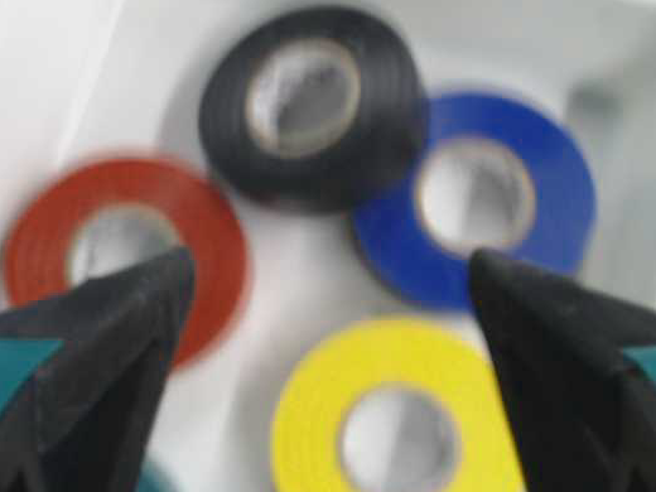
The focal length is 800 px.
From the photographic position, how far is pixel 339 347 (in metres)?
0.236

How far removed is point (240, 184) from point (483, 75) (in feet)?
0.303

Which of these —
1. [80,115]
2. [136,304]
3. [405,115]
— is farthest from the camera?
[80,115]

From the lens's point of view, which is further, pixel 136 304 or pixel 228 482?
pixel 228 482

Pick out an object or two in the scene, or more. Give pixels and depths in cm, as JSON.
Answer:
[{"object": "yellow roll", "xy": [396, 430], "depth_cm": 24.0}, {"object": "black tape", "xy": [310, 102], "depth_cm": 24.8}, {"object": "white case", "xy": [57, 63], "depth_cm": 25.6}]

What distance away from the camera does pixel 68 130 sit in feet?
0.868

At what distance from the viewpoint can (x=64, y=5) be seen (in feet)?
0.825

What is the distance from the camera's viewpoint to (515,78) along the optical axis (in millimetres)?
267

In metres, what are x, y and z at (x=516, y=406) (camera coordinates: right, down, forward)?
(0.031, 0.027, 0.134)

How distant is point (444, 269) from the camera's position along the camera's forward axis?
9.41 inches

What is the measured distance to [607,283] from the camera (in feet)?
0.822

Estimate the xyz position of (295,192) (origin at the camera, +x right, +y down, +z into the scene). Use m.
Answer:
(-0.009, -0.015, 0.231)

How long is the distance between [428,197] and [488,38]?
0.054 meters

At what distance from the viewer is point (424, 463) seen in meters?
0.240

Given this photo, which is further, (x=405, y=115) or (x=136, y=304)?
(x=405, y=115)

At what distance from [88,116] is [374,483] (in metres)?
0.149

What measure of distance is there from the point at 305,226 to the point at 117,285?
14.5cm

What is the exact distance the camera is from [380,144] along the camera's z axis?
22.8 cm
